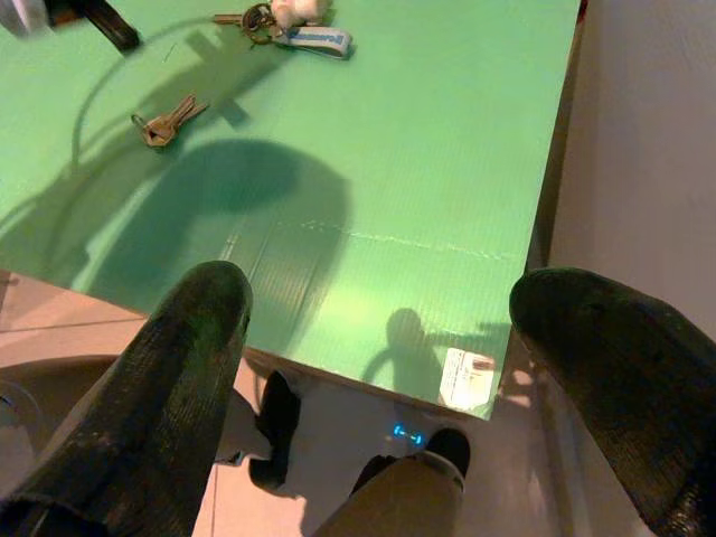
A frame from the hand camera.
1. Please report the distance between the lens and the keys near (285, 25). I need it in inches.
12.6 in.
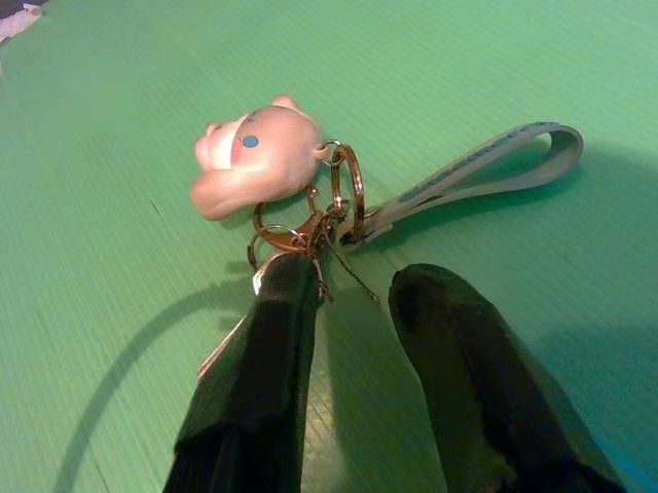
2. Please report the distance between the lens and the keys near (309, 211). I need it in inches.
5.1 in.
